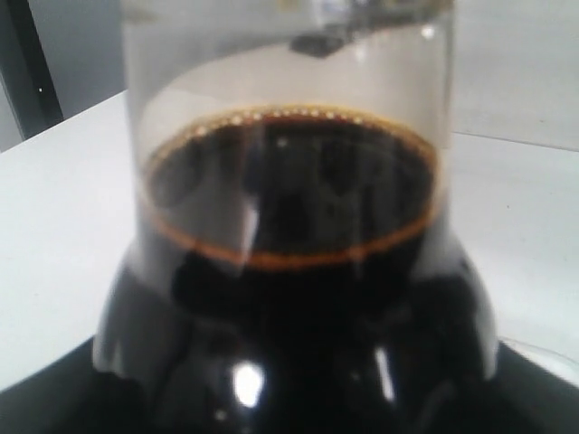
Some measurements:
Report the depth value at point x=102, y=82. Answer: 98.6 centimeters.
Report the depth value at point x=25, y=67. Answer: 87.2 centimeters.
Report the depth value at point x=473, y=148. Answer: 48.2 centimeters.
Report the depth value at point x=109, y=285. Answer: 32.2 centimeters.
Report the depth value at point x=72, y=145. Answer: 52.2 centimeters.
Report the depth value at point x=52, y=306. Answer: 30.6 centimeters.
